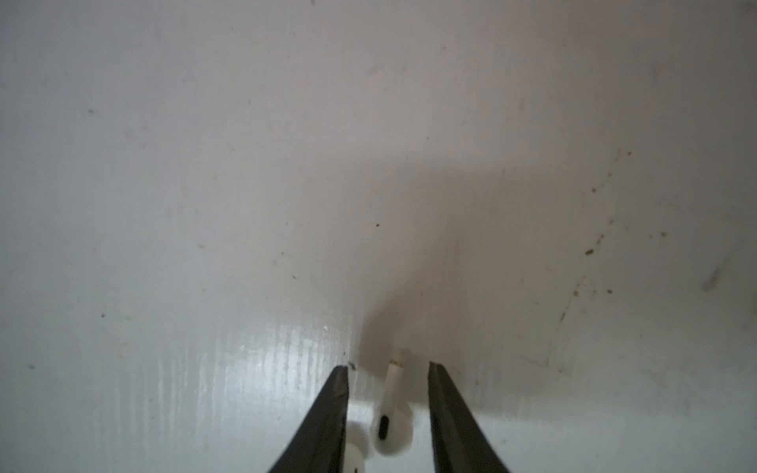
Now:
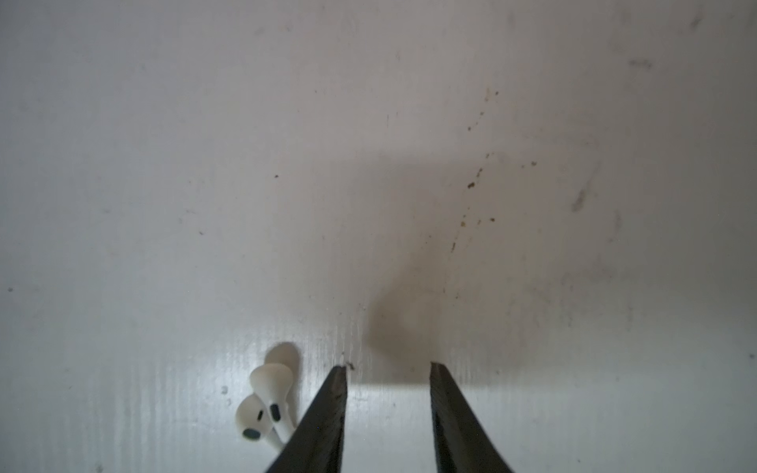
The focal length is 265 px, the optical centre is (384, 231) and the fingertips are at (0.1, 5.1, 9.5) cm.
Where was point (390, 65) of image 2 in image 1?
[511, 115]
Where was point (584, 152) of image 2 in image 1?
[722, 227]
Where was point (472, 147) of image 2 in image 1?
[596, 211]
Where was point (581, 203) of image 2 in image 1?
[714, 282]
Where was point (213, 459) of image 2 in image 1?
out of view
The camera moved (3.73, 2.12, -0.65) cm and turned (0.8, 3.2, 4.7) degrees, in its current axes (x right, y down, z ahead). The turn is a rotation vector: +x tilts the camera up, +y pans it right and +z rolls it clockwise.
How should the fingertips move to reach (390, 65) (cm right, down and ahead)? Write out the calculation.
In image 1: (511, 115)
Lens distortion: small
With the camera's turn undone = (511, 115) rotated by (-0.8, -3.2, -4.7) degrees = (483, 113)
Shift in x = 483 - 390 = 93 px
Pixels from centre = 483 - 384 = 99 px
Depth = (focal length * move right - pixels from centre * move ahead) / shift = (265 * 3.73 - 99 * (-0.65)) / 93 = (988.45 - (-64.35)) / 93 = 1052.8 / 93 = 11.3 cm
Right of the camera ~ 0.3 cm
Down from the camera ~ -6.6 cm
Offset = (right, down, depth) - fingertips = (0.3, -6.6, 11.3) - (0.1, 5.1, 9.5) = (0.2, -11.7, 1.8) cm
Between the fingers? no
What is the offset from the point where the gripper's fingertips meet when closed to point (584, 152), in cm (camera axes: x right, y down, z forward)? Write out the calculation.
In image 1: (722, 227)
Lens distortion: small
With the camera's turn undone = (722, 227) rotated by (-0.8, -3.2, -4.7) degrees = (684, 206)
Shift in x = 684 - 584 = 100 px
Pixels from centre = 684 - 384 = 300 px
Depth = (focal length * move right - pixels from centre * move ahead) / shift = (265 * 3.73 - 300 * (-0.65)) / 100 = (988.45 - (-195)) / 100 = 1183.45 / 100 = 11.8 cm
Right of the camera ~ 8.9 cm
Down from the camera ~ -3.3 cm
Offset = (right, down, depth) - fingertips = (8.9, -3.3, 11.8) - (0.1, 5.1, 9.5) = (8.8, -8.4, 2.3) cm
Between the fingers? no
